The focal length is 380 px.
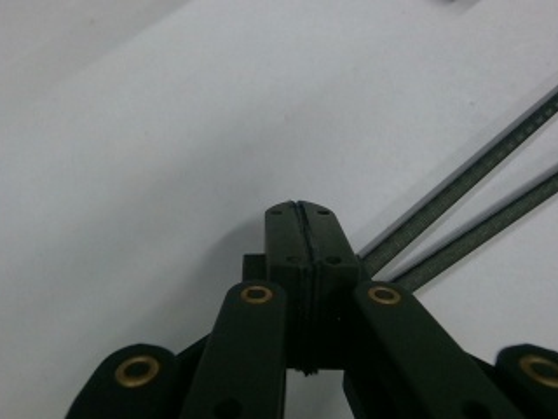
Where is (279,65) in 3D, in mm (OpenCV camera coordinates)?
(0, -52, 137)

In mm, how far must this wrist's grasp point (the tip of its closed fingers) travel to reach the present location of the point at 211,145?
42

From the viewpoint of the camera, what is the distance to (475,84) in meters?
0.14

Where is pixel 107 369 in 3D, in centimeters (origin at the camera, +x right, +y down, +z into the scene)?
(-2.5, 2.4, 5.5)

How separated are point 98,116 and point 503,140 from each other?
13.8 cm

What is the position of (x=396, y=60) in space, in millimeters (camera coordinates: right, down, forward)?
(42, -54, 138)

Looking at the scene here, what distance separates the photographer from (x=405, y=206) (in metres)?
0.12

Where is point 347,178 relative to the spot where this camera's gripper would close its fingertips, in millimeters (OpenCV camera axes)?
(17, -17, 10)

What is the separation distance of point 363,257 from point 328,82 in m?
0.07

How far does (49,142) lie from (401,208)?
0.12m

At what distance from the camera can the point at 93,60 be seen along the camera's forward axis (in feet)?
0.45

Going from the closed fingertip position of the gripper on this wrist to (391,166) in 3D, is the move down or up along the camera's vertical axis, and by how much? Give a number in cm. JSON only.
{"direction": "up", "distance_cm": 2.1}

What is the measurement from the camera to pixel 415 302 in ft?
0.23

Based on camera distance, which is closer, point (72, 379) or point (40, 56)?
point (72, 379)

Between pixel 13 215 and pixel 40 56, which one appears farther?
pixel 40 56

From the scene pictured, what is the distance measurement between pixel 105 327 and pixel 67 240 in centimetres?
3.0

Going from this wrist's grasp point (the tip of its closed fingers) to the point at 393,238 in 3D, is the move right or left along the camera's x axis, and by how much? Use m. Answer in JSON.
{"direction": "right", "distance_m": 0.029}

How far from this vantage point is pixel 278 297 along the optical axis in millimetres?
69

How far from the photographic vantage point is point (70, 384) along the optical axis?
0.10 m

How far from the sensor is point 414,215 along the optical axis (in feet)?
0.39

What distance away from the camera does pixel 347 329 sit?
7.5 cm

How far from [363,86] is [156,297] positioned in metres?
0.10

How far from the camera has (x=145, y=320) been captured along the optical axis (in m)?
0.11

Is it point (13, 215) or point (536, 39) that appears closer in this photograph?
point (13, 215)
